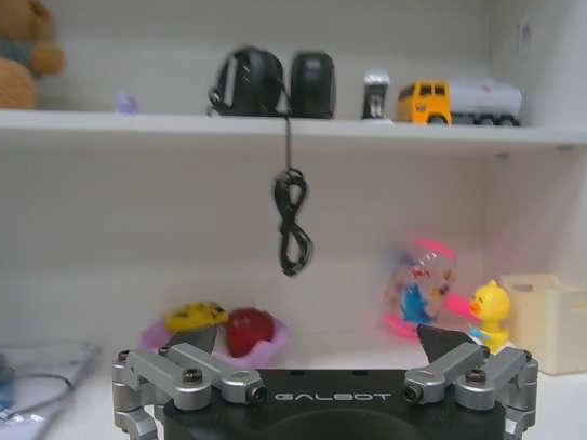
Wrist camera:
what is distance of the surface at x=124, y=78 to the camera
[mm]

It's about 674 mm away.

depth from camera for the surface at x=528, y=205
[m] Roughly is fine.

Its depth is about 0.71 m.

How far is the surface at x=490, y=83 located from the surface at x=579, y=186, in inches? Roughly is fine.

I'd say 8 in.

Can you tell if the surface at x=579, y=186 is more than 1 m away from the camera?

No

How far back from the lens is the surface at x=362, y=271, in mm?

Estimated at 777 mm.

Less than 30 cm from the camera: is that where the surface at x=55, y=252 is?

No

